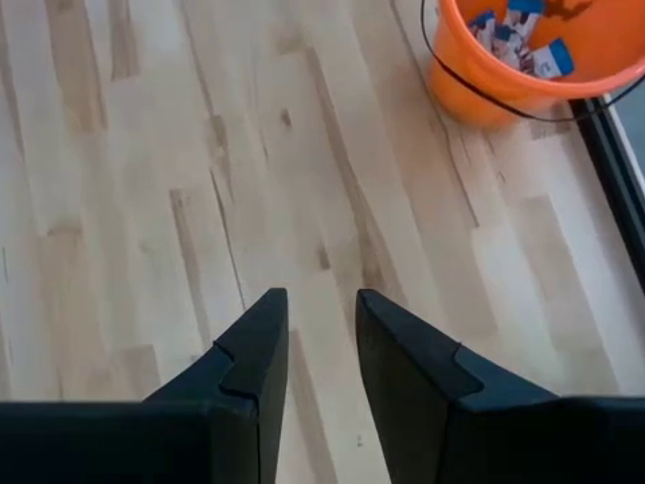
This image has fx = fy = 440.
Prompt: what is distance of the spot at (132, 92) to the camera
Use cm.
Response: 42.6 centimetres

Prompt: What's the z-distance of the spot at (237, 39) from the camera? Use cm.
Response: 44.1 centimetres

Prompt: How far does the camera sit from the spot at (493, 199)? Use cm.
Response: 42.9 centimetres

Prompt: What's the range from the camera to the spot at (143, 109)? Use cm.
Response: 42.3 centimetres

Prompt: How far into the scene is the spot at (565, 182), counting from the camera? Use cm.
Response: 43.6 centimetres

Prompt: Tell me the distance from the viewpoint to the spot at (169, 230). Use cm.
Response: 40.5 centimetres

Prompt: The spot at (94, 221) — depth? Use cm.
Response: 40.2 centimetres

